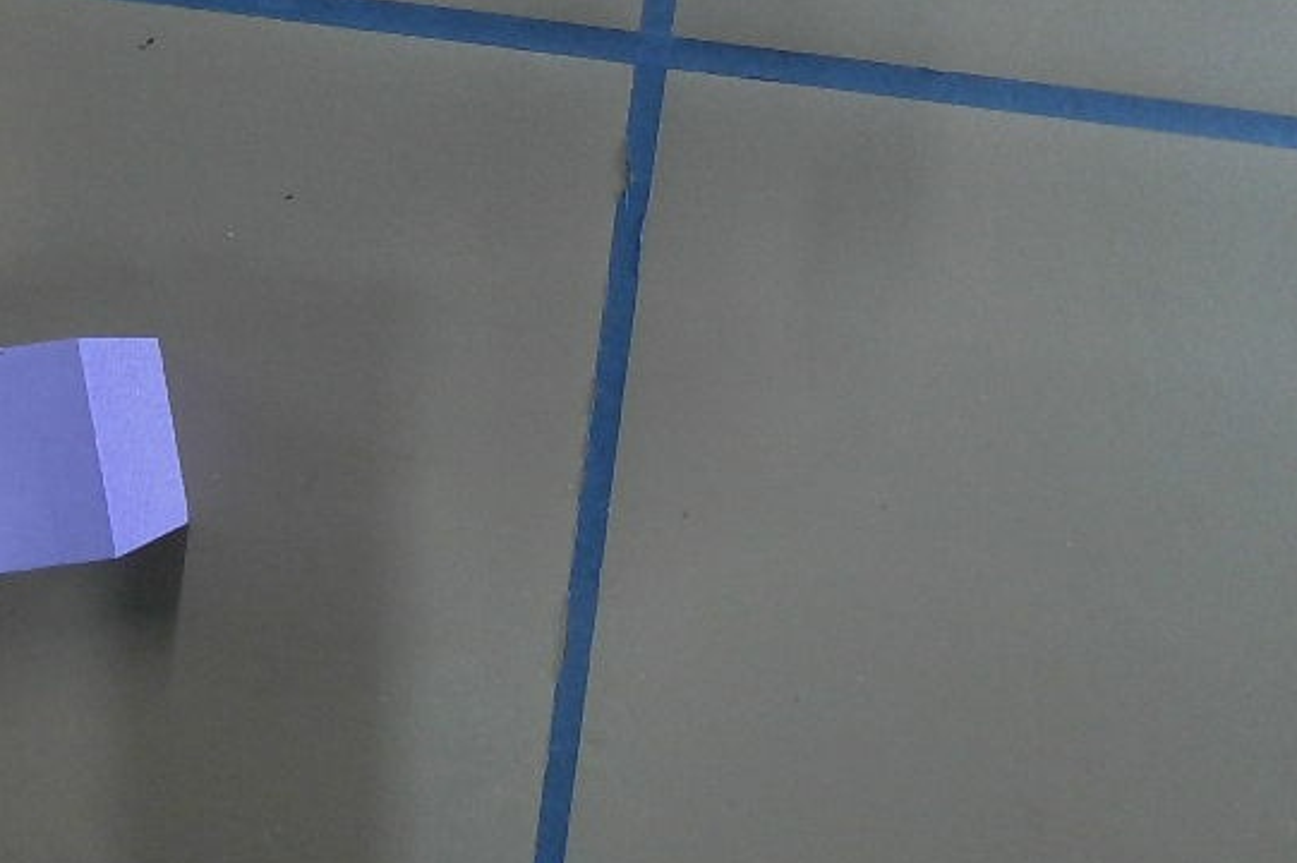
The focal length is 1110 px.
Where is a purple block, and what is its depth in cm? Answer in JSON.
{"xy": [27, 456], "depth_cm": 29.7}
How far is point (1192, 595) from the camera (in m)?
0.36
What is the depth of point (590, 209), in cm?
35.3
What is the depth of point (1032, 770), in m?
0.37
